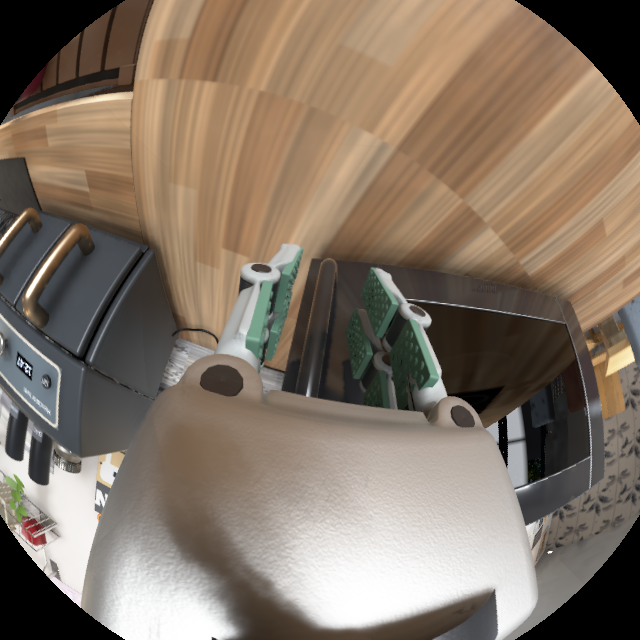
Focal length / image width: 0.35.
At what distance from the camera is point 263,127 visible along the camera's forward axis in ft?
0.439

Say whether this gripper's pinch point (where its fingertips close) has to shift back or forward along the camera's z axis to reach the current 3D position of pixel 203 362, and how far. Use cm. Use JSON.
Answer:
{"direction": "back", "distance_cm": 8.9}

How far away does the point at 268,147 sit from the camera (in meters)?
0.150

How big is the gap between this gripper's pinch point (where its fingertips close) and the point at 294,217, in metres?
0.132

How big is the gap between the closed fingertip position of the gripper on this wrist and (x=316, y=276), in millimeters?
105

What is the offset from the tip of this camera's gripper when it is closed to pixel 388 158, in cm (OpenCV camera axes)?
(5.3, -12.5, 1.8)

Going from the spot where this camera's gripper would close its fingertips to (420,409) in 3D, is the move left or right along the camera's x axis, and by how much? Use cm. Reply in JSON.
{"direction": "right", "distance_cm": 2.5}

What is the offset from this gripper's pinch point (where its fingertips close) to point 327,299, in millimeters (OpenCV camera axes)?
(2, -7, 35)

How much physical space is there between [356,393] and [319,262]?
0.468ft

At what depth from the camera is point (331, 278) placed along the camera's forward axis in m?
0.175

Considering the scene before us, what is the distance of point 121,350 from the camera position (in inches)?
9.10

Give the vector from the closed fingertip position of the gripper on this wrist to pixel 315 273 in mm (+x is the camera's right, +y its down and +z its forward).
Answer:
(-8, -40, 101)

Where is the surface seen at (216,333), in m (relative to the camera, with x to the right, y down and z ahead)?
(-0.243, 0.032, 0.491)

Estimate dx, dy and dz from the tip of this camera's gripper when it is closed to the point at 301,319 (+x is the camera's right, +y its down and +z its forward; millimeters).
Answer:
(-20, 7, 71)

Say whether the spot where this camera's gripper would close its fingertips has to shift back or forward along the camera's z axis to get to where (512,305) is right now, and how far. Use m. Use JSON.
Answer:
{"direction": "forward", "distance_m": 0.068}

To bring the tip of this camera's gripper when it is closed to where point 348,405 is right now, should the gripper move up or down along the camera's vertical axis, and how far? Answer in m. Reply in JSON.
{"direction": "down", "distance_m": 0.026}

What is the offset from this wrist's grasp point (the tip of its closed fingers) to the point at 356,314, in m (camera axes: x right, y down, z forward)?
(0.020, 0.004, 0.014)

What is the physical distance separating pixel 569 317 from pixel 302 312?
37.7cm

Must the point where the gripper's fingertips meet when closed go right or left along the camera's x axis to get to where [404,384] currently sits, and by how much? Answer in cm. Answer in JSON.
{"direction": "right", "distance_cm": 2.6}

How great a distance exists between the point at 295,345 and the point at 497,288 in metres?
0.242
